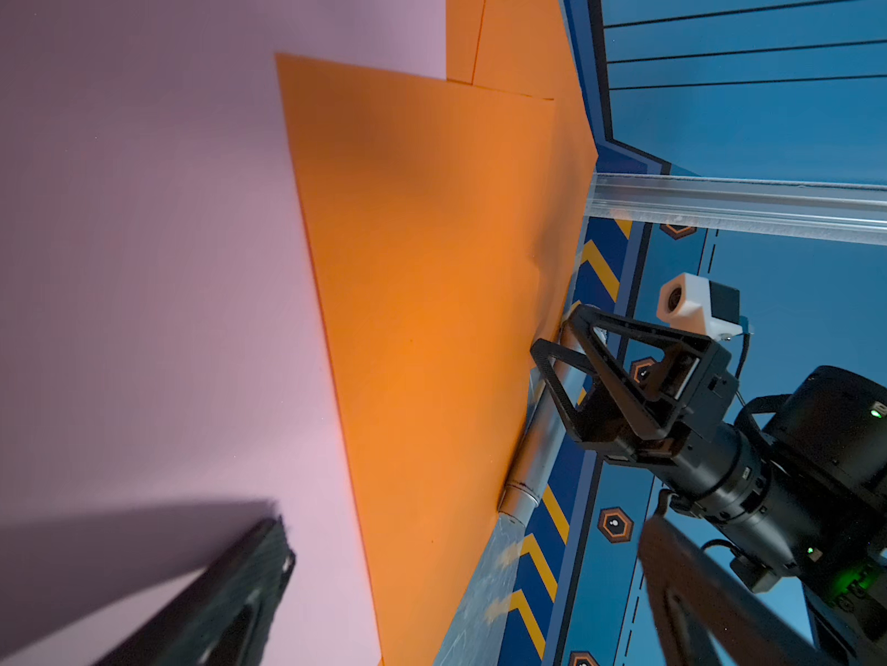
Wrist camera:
Find the offset of the orange sheet at [445, 172] from the fingertip point, expressed in the gripper frame. [m] Answer in a sentence.
The gripper-frame move from the fingertips to the orange sheet at [445, 172] is 0.007 metres left, 0.074 metres up and 0.079 metres forward.
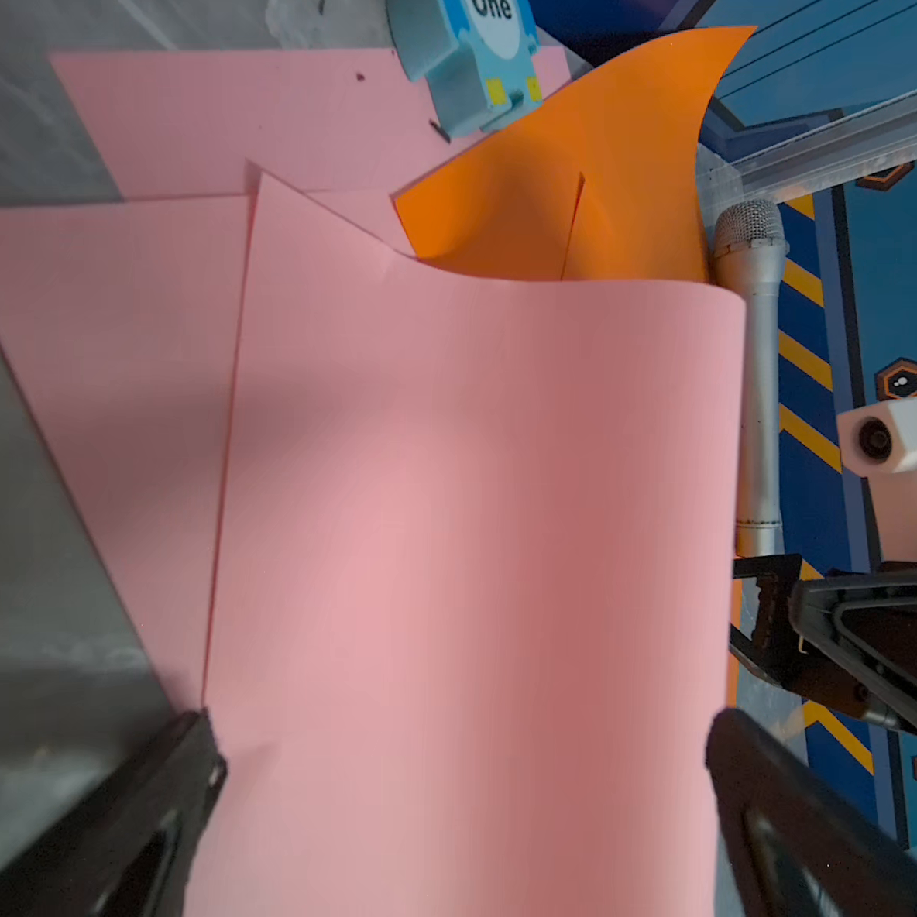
Find the offset of the orange sheet at [498, 218] from the fingertip point, expressed in the gripper frame. [m] Answer in a sentence.
The gripper-frame move from the fingertips to the orange sheet at [498, 218] is 0.012 metres right, 0.072 metres up and 0.129 metres forward.
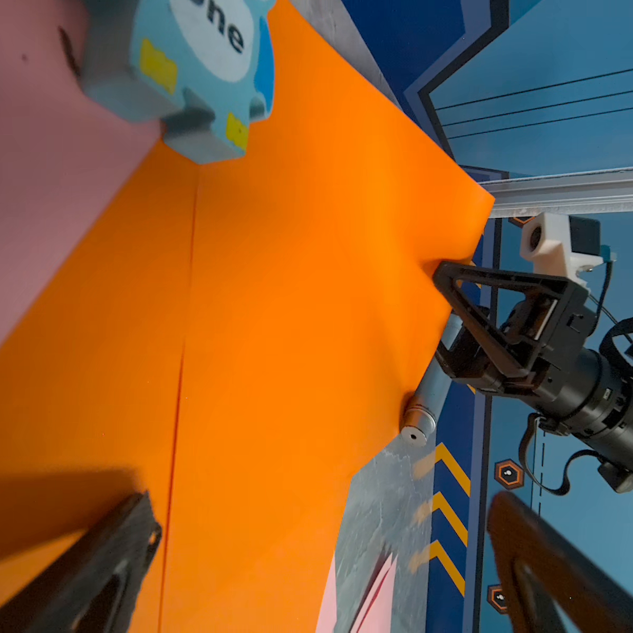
Find the offset of the orange sheet at [293, 328] from the fingertip point, expressed in the gripper frame. [m] Answer in a sentence.
The gripper-frame move from the fingertips to the orange sheet at [293, 328] is 0.013 metres left, 0.013 metres up and 0.071 metres forward.
